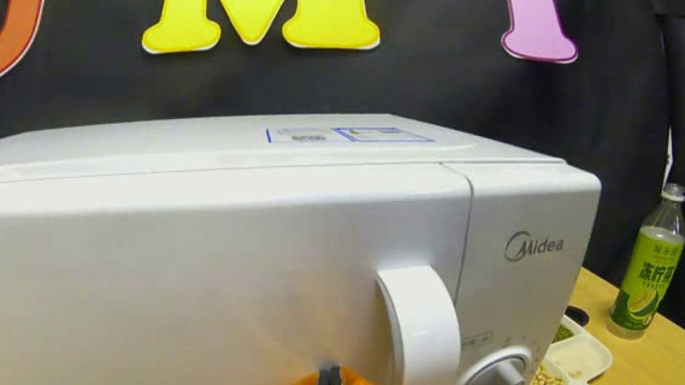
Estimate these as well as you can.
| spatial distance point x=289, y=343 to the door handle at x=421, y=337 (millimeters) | 43 |
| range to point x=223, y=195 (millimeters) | 99 |
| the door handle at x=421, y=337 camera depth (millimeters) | 104 |
